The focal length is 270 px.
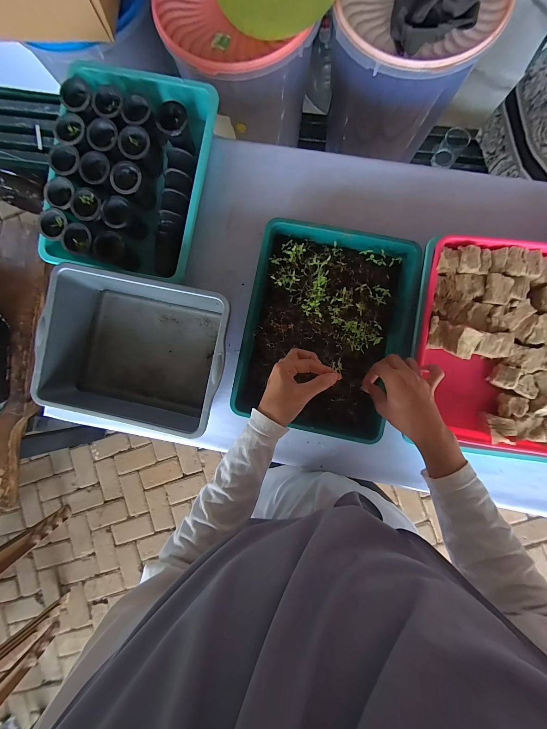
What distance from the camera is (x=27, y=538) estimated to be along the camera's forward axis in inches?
44.82

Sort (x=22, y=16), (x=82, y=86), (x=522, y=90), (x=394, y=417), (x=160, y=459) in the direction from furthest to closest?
1. (x=160, y=459)
2. (x=522, y=90)
3. (x=22, y=16)
4. (x=82, y=86)
5. (x=394, y=417)

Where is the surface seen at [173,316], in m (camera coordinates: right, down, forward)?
(-0.192, -0.092, 0.507)

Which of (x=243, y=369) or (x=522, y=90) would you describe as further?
(x=522, y=90)

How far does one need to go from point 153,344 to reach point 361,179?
49.3 cm

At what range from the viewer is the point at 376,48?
20.05 inches

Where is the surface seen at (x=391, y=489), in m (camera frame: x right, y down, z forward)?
(0.545, 0.579, 1.228)

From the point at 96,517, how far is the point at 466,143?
213.2cm

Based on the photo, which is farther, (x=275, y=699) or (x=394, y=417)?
(x=394, y=417)

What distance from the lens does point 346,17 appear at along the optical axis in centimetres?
51.6

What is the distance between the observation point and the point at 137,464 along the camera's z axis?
1324 mm

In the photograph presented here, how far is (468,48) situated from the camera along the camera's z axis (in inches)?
19.54

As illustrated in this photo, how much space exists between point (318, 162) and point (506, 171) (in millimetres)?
710

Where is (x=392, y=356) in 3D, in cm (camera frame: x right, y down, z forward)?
(18.0, -1.2, 40.2)

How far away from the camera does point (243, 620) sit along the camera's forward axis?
187mm

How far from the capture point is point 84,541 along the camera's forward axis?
133.9 centimetres

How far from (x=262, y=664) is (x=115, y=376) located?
476 millimetres

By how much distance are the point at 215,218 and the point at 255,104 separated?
0.40 m

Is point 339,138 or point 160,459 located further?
point 160,459

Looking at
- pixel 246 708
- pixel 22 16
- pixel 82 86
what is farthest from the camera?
pixel 22 16

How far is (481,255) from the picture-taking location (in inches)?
16.16

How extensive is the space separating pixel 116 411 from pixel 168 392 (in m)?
0.13

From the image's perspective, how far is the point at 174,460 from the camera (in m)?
1.32
